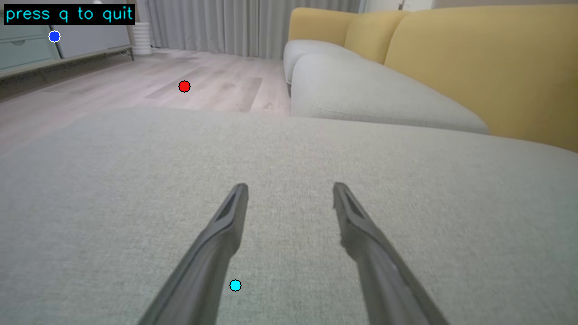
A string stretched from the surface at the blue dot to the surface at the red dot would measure 94.5 centimetres.
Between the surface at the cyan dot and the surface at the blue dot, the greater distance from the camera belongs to the surface at the blue dot.
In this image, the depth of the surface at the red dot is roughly 175.4 centimetres.
